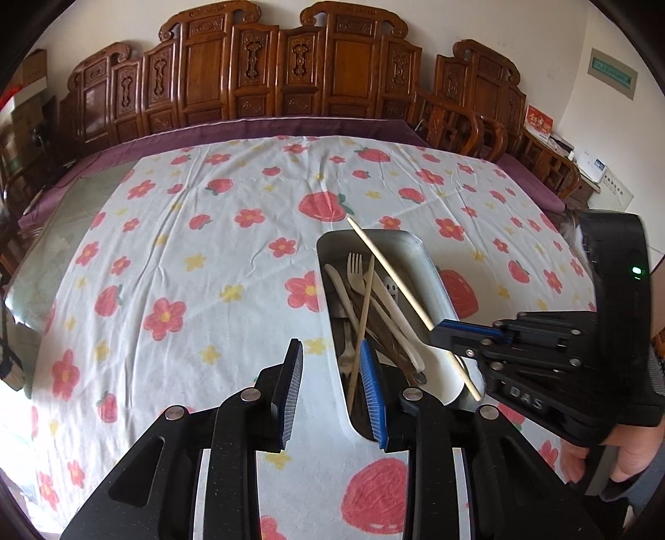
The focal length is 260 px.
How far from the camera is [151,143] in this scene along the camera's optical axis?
0.788m

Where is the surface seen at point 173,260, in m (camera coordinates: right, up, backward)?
(-0.207, 0.029, -0.288)

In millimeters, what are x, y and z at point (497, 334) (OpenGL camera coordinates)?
(115, -36, -149)

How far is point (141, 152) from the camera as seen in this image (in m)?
0.741

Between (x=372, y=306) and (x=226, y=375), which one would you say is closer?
(x=226, y=375)

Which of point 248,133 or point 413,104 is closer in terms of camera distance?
point 248,133

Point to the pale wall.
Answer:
[557,50]

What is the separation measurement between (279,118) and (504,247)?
3.363 ft

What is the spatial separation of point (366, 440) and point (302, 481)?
0.252 ft

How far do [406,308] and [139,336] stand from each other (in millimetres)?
305

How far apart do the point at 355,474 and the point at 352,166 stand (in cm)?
49.7

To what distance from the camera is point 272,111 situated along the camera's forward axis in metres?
0.977

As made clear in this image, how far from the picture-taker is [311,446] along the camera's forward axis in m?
0.185

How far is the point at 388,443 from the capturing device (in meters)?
0.067

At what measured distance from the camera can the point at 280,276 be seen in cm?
29.1

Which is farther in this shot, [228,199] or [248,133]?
[248,133]

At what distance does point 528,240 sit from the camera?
41.1 cm

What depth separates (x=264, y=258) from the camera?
30.5cm
